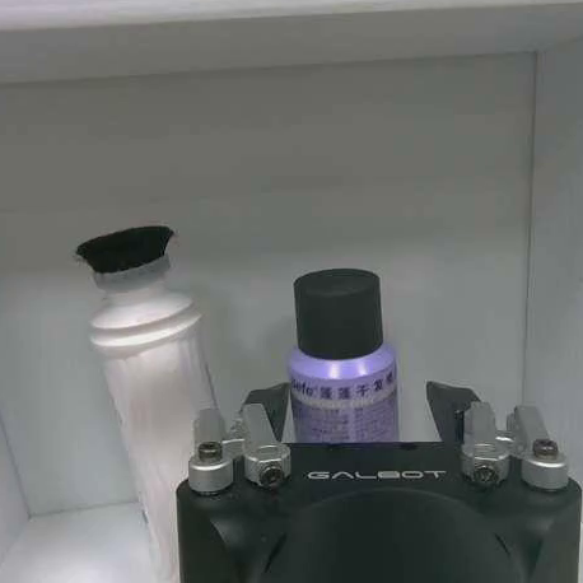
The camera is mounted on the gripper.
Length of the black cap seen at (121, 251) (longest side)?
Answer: 2.8 centimeters.
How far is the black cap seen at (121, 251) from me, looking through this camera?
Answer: 14.0 centimeters.
